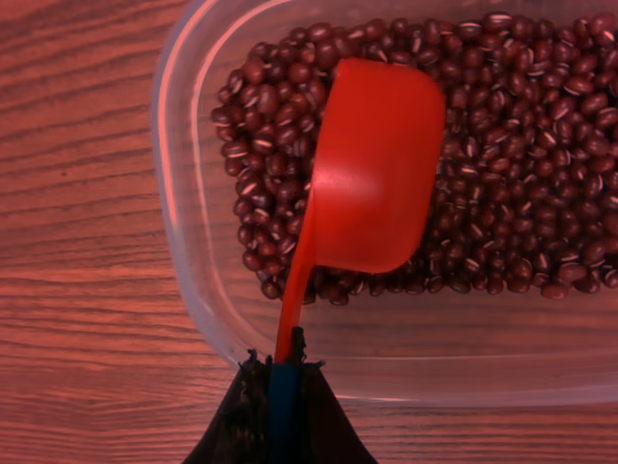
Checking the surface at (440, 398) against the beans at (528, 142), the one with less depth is the beans at (528, 142).
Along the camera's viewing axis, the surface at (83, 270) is 20 centimetres out.
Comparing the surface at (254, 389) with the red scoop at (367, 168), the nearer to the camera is the surface at (254, 389).
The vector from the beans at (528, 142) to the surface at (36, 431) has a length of 28 centimetres.
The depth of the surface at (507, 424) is 19 centimetres.
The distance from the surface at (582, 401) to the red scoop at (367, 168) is 16 centimetres.
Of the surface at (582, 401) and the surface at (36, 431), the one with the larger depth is the surface at (36, 431).
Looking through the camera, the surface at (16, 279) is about 20 centimetres away.
